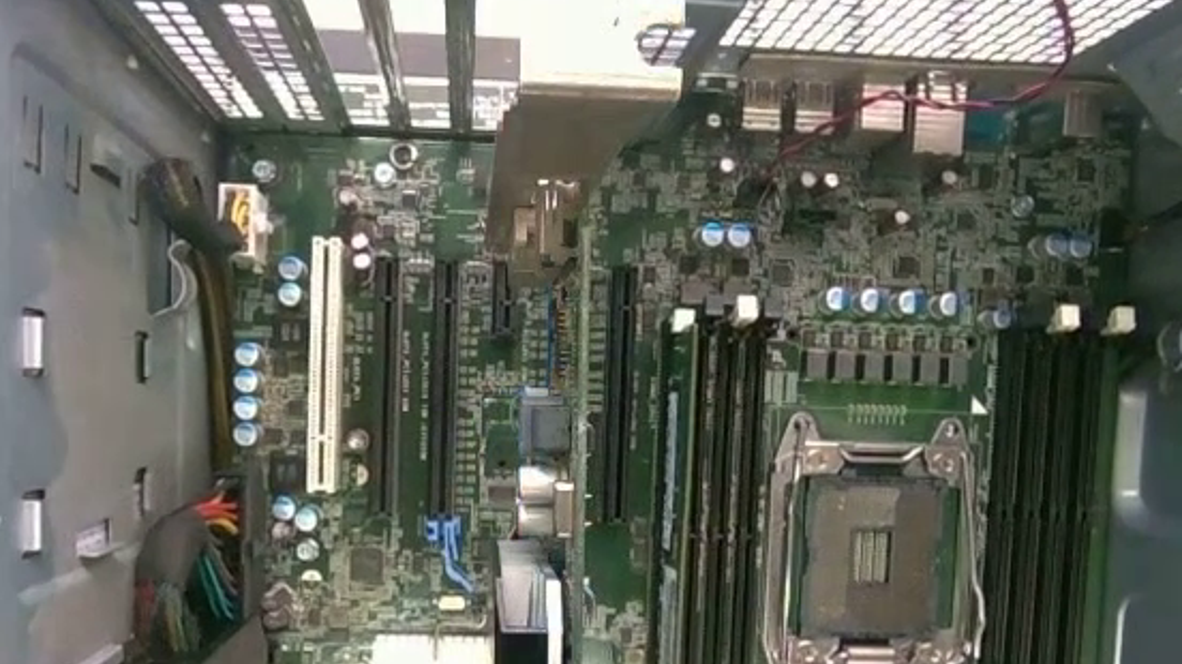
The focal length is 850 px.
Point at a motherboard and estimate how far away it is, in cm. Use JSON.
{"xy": [823, 365], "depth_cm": 29.9}
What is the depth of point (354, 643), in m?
0.301
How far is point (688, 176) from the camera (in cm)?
29.7
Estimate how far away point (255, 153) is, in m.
0.290
